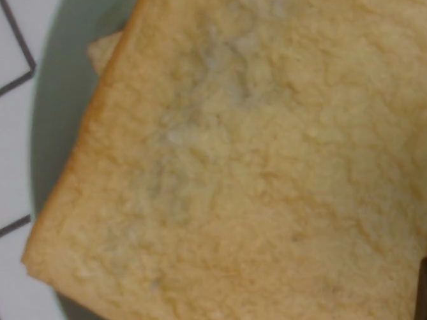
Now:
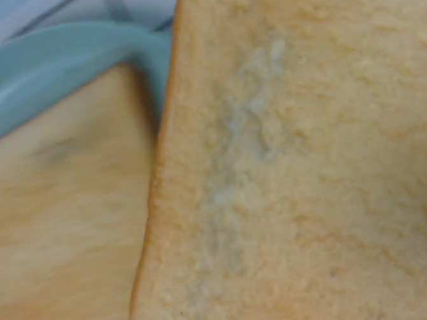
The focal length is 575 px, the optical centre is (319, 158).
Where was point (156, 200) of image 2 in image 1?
moved
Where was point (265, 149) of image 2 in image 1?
moved
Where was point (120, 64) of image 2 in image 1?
out of view
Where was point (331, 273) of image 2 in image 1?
moved
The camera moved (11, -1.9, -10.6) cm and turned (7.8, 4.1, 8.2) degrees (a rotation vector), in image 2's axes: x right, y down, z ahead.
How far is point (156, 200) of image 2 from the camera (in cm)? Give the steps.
In image 1: it moved, so can't triangulate
Estimated depth ≈ 13.3 cm
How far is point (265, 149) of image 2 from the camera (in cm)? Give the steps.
In image 1: it moved, so can't triangulate
Estimated depth ≈ 12.5 cm
